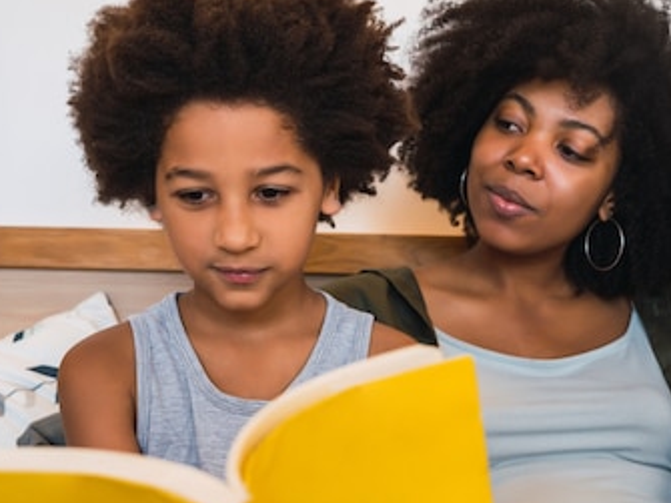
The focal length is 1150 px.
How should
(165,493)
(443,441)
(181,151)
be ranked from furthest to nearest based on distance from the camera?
(181,151) → (443,441) → (165,493)

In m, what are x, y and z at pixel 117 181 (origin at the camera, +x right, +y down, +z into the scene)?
(-0.22, -0.07, 1.16)

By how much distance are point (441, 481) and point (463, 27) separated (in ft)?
2.77

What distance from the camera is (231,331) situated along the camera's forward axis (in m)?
1.14

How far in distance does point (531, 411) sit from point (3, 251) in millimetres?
814

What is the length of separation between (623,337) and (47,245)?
0.81 meters

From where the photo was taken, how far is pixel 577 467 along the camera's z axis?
1243 millimetres

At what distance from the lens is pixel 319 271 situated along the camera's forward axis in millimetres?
1660

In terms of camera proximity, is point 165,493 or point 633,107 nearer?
point 165,493

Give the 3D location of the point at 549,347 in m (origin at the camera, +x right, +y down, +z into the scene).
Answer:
(0.25, 0.11, 1.34)

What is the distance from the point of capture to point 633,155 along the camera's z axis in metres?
1.40

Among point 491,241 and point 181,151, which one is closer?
point 181,151

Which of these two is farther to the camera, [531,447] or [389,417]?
[531,447]

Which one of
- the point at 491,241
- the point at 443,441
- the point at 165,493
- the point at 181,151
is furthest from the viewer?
the point at 491,241

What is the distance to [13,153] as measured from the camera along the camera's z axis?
65.9 inches

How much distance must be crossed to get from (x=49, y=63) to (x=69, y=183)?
17cm

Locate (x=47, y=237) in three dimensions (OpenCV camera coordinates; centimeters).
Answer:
(-41, -2, 165)

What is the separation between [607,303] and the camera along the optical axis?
144 cm

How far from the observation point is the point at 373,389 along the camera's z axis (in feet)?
2.29

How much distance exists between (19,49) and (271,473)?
46.0 inches

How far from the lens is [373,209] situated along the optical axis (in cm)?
171

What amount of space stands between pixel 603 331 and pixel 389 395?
2.43ft

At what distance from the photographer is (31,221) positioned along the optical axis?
1684 millimetres
